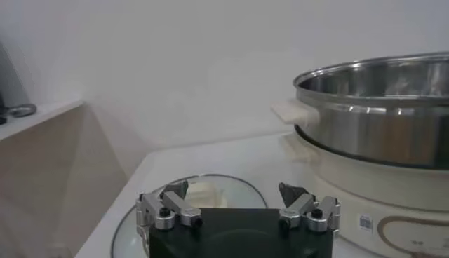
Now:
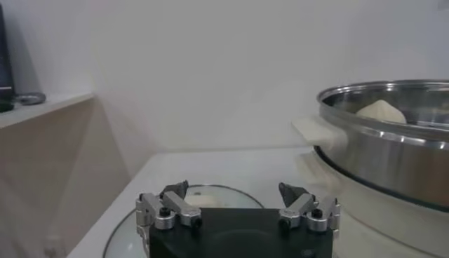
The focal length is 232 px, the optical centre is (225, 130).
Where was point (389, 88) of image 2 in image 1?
[356, 68]
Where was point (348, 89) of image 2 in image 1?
[321, 72]
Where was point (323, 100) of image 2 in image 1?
[298, 84]
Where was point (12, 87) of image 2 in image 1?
[0, 102]
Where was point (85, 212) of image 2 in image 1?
[87, 217]
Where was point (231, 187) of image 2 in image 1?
[225, 175]
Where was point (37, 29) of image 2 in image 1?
[17, 42]
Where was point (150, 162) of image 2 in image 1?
[145, 160]
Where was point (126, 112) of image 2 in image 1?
[117, 115]
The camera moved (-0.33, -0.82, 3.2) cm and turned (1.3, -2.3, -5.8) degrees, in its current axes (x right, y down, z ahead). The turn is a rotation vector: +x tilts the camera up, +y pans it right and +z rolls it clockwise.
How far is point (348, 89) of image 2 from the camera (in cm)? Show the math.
Same point in image 1: (321, 72)
Lens distortion: small
Corrected for the turn = (321, 72) rotated by (-1.3, 2.3, 5.8) degrees = (337, 87)
Disparity in x = 337 - 348 = -11 px
Pixels from centre = 337 - 225 = 112 px
Depth = (focal length · move right - pixels from centre · move ahead) / disparity = (232 · (-0.33) - 112 · 3.2) / (-11) = (-76.56 - 358.4) / (-11) = -434.96 / (-11) = 39.5 cm
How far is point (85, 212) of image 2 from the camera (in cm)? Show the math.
Same point in image 1: (87, 217)
Lens distortion: small
Corrected for the turn = (87, 217) rotated by (-1.3, 2.3, 5.8) degrees = (90, 207)
Disparity in x = 90 - 85 = 5 px, too small to triangulate
Estimated depth ≈ 82.8 cm
